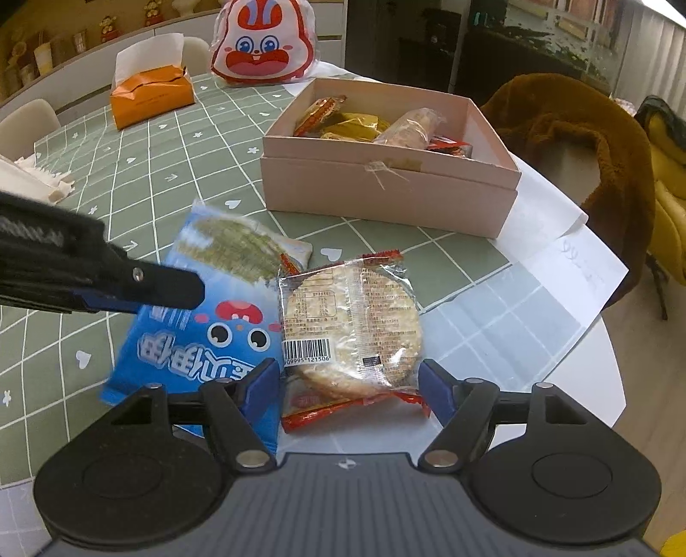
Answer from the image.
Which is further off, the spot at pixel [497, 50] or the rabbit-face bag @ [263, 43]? spot at pixel [497, 50]
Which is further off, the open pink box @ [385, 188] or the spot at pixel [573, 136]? spot at pixel [573, 136]
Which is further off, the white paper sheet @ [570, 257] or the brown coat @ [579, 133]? brown coat
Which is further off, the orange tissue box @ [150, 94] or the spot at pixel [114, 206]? orange tissue box @ [150, 94]
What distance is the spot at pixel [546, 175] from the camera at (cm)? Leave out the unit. 56.1
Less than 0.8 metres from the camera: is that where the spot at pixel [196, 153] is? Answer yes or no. Yes.
